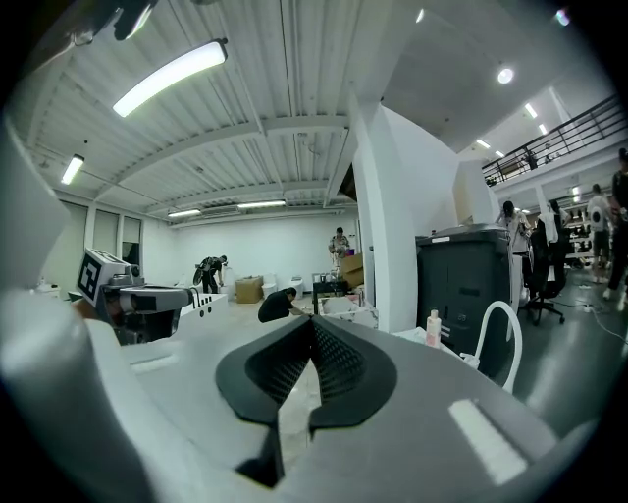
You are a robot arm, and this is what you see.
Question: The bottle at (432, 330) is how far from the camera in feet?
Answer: 1.6

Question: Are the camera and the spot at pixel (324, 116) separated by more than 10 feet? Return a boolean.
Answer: false

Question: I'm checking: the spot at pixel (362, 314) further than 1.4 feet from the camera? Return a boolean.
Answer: true

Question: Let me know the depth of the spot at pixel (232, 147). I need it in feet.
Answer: 6.1

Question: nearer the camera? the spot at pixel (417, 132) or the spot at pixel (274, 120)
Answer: spot at pixel (274, 120)

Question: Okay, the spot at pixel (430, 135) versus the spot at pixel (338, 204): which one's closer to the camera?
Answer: spot at pixel (430, 135)

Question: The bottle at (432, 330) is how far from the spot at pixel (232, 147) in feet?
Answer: 9.6

